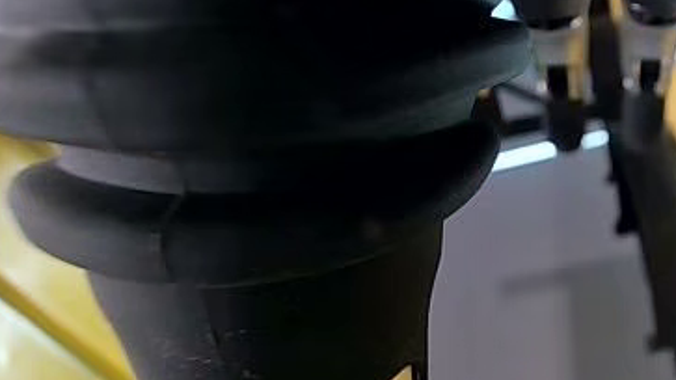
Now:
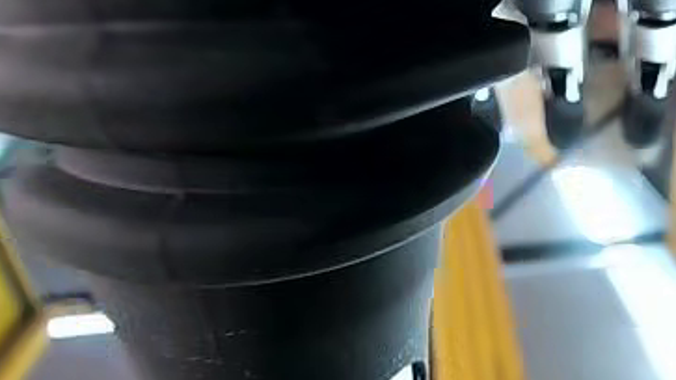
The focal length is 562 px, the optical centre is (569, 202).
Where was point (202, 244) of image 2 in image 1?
on the gripper
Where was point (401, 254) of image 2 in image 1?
on the gripper
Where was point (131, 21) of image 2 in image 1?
on the gripper
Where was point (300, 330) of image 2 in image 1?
on the gripper
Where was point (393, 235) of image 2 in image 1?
on the gripper
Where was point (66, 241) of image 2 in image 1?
on the gripper
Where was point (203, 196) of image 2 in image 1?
on the gripper
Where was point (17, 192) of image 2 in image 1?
on the gripper
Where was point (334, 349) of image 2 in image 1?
on the gripper
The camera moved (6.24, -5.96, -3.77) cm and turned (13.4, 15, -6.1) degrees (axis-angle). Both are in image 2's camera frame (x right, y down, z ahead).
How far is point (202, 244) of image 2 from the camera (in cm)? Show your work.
Match in image 1: it moves with the camera, so can't triangulate
Depth ≈ 5.0 cm
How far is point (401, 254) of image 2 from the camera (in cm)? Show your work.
Match in image 1: it moves with the camera, so can't triangulate
Depth ≈ 6.2 cm
